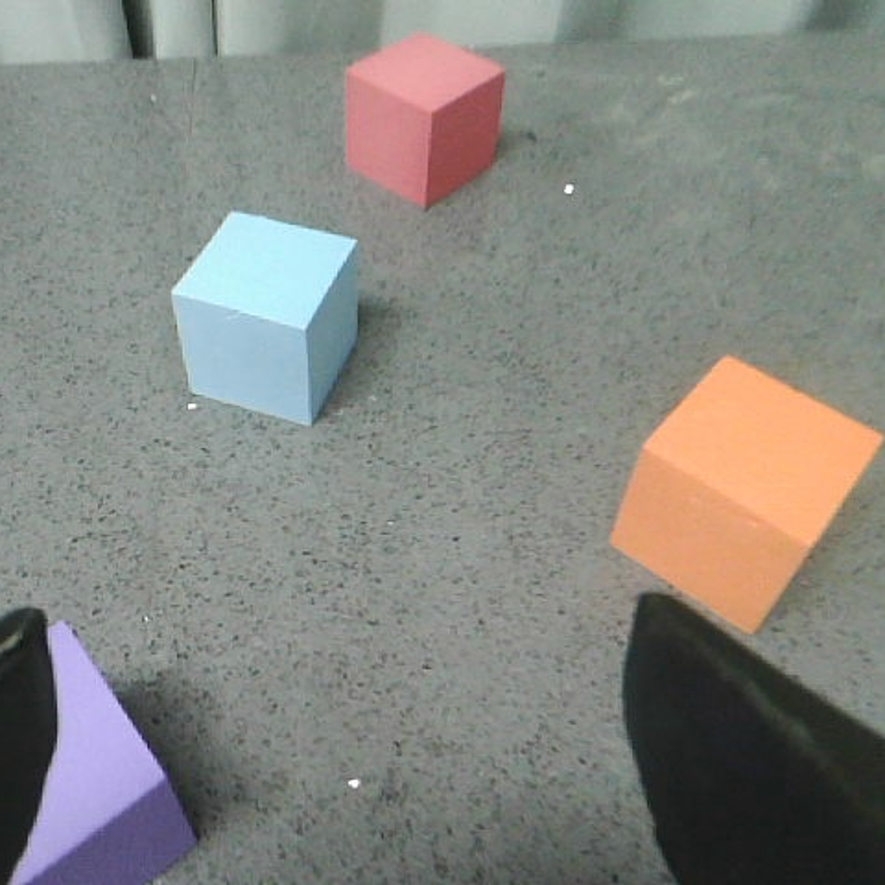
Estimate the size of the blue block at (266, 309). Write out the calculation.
Real span ≈ 8.1 cm
Edge pixels: (240, 404), (290, 224)
Span in the image = √((290 − 240)² + (404 − 224)²) = 187 px
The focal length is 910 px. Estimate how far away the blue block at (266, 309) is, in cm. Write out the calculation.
Depth = focal length × real span / span in the image = 910 × 8.1 / 187 = 39.4 cm
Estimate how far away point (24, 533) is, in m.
0.365
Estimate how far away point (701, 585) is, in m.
0.335
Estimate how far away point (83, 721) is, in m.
0.256
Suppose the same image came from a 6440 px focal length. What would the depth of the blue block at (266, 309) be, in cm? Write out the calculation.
Depth = focal length × real span / span in the image = 6440 × 8.1 / 187 = 279.0 cm
